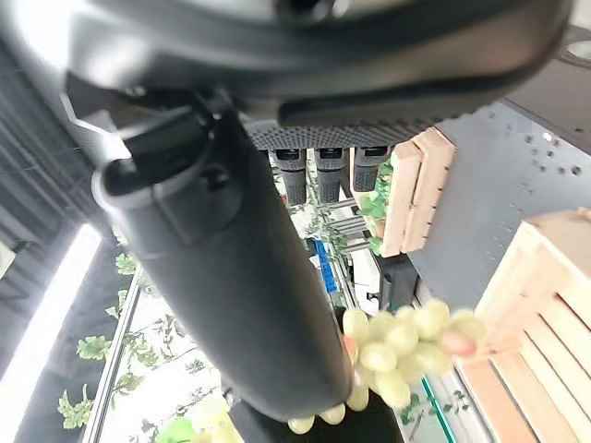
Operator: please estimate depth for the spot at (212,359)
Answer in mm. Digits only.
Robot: 71
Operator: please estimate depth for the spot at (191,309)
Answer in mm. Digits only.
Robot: 62
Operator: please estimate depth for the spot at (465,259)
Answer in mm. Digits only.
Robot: 664
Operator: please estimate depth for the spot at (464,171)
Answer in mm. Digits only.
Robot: 589
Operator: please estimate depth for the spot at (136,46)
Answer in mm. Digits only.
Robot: 42
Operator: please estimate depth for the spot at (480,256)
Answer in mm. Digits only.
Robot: 607
